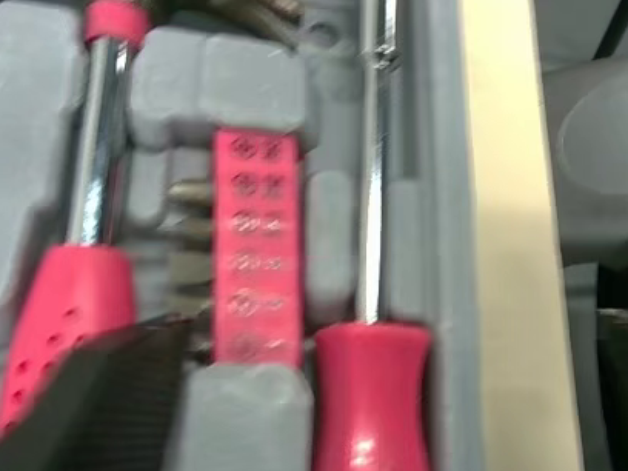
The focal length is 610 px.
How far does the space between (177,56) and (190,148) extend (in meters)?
0.018

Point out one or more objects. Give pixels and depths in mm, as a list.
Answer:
- bit holder (247,236): 115 mm
- red screwdriver (370,450): 101 mm

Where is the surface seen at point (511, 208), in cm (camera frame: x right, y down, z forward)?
(4.8, -0.7, 14.6)

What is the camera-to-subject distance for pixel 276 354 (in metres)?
0.108

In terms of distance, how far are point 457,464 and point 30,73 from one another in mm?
107

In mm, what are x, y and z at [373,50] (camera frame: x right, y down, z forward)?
(14, -42, 141)

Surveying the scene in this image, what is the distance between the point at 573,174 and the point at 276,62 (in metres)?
0.175

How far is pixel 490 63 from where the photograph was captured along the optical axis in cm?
16.0

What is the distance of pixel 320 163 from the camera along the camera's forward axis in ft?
0.429

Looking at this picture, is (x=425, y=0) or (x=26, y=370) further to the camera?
(x=425, y=0)

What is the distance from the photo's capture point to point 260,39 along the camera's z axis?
0.455ft

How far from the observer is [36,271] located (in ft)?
0.359

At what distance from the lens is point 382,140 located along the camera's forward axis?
0.133m

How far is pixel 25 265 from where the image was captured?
108 millimetres

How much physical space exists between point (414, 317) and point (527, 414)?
0.040 meters

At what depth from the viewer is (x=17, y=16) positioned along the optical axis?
12.3 centimetres
